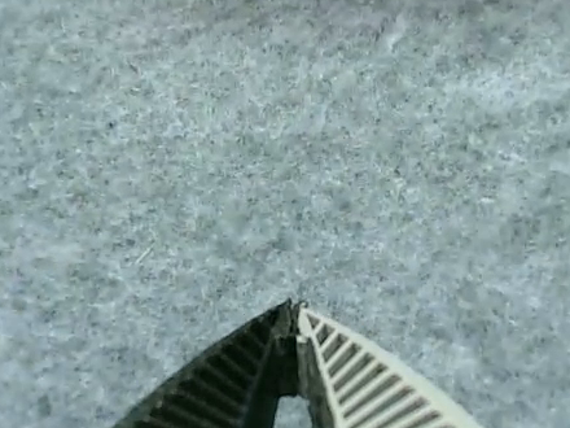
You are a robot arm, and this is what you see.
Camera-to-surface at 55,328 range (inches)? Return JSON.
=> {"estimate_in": 5.8}
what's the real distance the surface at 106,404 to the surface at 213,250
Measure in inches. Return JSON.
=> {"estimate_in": 1.7}
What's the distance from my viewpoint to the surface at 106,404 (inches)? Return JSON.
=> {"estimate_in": 5.6}
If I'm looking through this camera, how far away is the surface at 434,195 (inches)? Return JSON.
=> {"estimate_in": 5.4}
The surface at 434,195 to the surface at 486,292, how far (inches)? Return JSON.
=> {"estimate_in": 1.0}
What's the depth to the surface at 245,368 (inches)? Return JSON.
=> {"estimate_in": 4.3}
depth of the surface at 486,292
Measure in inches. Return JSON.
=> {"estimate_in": 5.2}
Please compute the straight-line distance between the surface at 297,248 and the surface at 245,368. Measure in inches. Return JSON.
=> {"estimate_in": 1.5}
